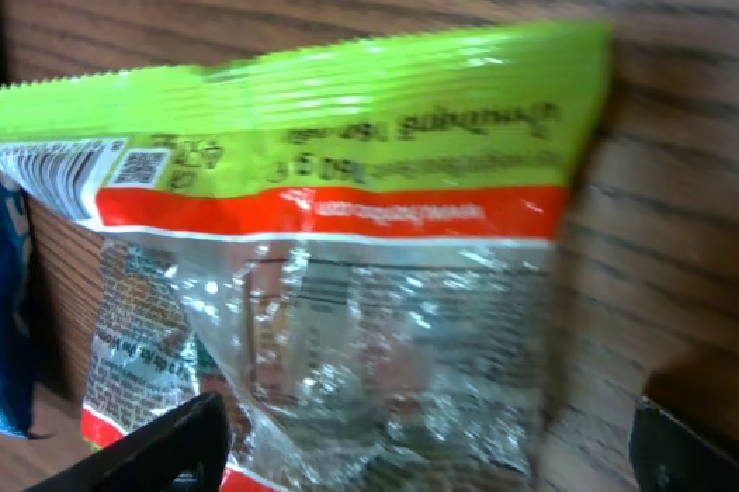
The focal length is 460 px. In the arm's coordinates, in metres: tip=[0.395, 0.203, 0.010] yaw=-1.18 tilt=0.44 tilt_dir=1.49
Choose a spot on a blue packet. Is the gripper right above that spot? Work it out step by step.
Blue packet: at (6, 238)
Where the gripper would land: (427, 418)
Offset right in the picture ~ -0.180 m
Offset up in the picture ~ 0.021 m
Picture right, in the arm's axes = (cos(yaw), sin(yaw)) = (cos(-1.18), sin(-1.18)) = (0.381, -0.925)
Picture up, in the arm's axes = (-sin(yaw), cos(yaw)) = (0.925, 0.381)
Move = offset right * picture right + offset up * picture up = -0.180 * (0.381, -0.925) + 0.021 * (0.925, 0.381) = (-0.049, 0.175) m
New position = tip + move = (0.395, 0.203) + (-0.049, 0.175) = (0.346, 0.378) m
Distance to move = sqrt((-0.049)**2 + 0.175**2) = 0.182 m
Lined up (within 0.02 m)? 0.182 >= 0.02, so no
